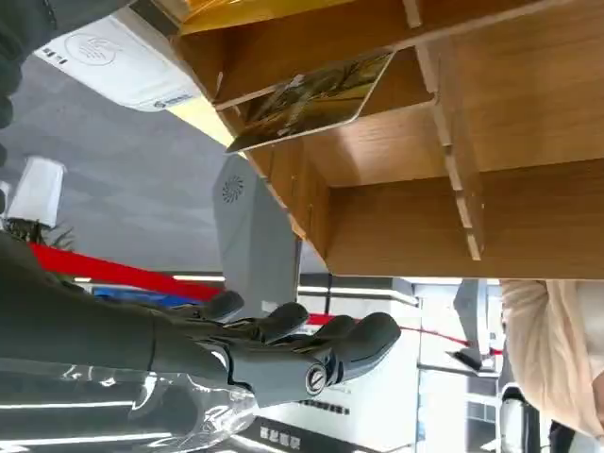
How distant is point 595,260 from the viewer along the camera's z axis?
20.0 cm

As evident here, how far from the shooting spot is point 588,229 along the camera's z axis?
205mm

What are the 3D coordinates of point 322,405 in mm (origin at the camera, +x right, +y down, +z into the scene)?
(234, 2146, 4895)

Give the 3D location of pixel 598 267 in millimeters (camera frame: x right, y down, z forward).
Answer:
(138, 19, 198)

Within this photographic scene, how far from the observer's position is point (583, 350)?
0.742 meters

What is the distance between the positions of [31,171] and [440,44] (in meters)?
3.035

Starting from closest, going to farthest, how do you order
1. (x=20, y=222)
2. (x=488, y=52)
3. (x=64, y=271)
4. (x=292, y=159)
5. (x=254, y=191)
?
(x=488, y=52)
(x=292, y=159)
(x=64, y=271)
(x=254, y=191)
(x=20, y=222)

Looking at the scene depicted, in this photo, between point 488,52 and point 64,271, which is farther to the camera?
point 64,271

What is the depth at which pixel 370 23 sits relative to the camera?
152 mm

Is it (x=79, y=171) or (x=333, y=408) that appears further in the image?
(x=333, y=408)

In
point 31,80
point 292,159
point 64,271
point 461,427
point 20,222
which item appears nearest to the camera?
point 292,159

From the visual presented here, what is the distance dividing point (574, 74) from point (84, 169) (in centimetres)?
299.7

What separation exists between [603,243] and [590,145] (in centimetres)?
4.8

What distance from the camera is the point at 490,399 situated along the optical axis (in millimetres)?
4500

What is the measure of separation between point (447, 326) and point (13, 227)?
4.579m

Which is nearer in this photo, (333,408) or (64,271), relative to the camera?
(64,271)

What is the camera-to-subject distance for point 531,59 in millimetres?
182

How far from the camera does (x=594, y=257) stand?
20.0 cm

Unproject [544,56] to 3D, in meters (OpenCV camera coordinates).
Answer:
(0.102, -0.072, 0.179)

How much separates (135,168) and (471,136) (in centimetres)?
269.1

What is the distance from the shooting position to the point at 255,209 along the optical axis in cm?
120.2

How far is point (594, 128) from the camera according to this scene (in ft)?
0.655

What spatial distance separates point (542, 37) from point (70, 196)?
12.269 ft
